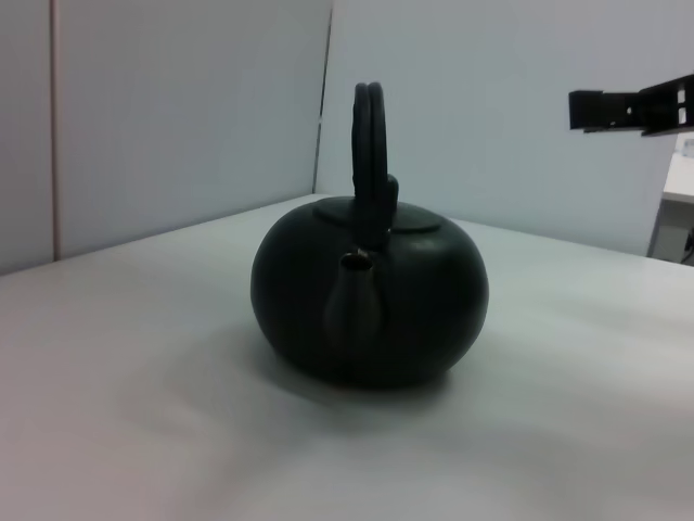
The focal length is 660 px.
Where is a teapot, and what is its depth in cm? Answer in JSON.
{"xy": [370, 287], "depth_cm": 27.6}
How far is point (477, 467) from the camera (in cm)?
29.8
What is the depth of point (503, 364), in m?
0.41
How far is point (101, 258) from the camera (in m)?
0.52
